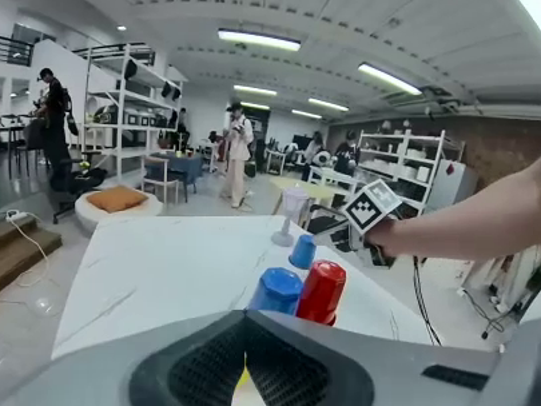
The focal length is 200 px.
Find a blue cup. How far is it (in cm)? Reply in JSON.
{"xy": [278, 289], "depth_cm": 19.4}
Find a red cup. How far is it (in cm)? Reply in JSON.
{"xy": [326, 278], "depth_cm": 23.4}
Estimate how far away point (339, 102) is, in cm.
510.7
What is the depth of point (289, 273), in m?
0.22
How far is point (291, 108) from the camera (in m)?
5.33
